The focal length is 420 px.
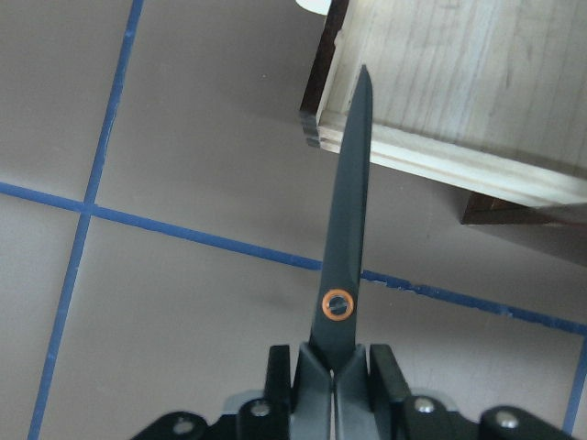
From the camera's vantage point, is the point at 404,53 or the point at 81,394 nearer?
the point at 404,53

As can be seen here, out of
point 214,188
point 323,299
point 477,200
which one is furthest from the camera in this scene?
point 214,188

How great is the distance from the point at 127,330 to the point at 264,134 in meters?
0.22

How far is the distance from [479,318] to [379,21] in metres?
0.27

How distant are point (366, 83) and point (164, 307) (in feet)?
1.00

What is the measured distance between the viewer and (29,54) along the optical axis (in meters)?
0.40

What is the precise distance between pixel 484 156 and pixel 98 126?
1.098 feet

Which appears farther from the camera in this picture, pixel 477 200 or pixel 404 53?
pixel 477 200

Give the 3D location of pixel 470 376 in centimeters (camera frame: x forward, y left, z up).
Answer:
(38.6, -15.8, -14.4)

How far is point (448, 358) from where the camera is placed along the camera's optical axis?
0.39 metres

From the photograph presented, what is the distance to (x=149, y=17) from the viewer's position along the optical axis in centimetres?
39.4

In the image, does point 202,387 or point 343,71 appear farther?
point 202,387

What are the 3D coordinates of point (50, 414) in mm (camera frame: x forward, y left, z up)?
(392, 229, -182)

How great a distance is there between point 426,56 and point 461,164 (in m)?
0.08

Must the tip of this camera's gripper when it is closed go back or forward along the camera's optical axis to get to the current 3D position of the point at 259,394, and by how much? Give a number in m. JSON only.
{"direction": "back", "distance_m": 0.037}

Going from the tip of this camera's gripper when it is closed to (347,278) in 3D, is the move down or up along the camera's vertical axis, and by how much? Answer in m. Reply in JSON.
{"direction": "up", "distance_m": 0.037}

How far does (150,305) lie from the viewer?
39.2 cm

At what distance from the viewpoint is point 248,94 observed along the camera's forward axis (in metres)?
0.39

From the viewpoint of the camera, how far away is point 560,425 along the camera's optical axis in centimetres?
38.5

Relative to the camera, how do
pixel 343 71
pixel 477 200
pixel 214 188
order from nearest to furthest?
pixel 343 71 < pixel 477 200 < pixel 214 188

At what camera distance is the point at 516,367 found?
386 millimetres

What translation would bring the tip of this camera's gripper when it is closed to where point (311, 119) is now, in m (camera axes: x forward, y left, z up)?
(0.063, 0.005, 0.111)

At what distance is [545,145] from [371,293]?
0.19 metres

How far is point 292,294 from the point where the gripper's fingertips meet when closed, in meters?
0.23

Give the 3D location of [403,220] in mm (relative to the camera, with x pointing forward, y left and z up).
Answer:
(389, -97, -1)

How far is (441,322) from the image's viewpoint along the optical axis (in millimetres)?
387

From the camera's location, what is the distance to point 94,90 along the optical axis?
394 millimetres
